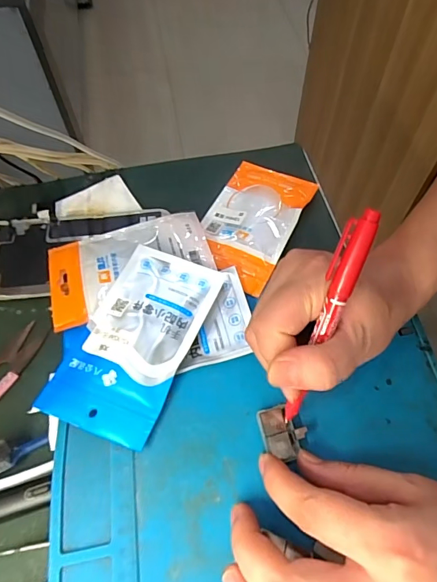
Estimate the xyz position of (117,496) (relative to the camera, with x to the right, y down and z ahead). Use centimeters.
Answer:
(-5.3, 11.0, 24.6)

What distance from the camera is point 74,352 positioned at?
279 mm

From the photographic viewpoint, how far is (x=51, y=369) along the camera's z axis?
29.6 cm

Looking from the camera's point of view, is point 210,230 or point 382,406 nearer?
point 382,406

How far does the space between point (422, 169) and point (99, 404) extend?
0.612 metres

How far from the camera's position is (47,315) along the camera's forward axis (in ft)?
1.038

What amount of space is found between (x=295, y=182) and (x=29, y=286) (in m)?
0.225

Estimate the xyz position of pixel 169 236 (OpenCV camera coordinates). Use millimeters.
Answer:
(-37, -44, 330)

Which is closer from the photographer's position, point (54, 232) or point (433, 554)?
point (433, 554)

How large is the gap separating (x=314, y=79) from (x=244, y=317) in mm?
1018

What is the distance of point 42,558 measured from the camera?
0.818 feet

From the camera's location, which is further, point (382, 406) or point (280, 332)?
point (382, 406)

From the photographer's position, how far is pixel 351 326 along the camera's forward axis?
0.227 meters

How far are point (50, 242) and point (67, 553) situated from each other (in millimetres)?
208

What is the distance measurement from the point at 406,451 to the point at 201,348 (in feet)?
0.471

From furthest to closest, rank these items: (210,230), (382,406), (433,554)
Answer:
1. (210,230)
2. (382,406)
3. (433,554)

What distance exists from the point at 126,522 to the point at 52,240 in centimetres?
20.7

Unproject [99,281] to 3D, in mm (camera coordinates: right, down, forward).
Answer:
(-83, -8, 309)

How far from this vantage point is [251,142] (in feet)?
6.165

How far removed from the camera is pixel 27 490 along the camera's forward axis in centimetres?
25.0

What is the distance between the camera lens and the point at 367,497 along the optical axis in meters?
0.221

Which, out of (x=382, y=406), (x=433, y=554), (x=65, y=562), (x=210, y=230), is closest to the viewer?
(x=433, y=554)

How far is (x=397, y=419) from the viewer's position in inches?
10.43
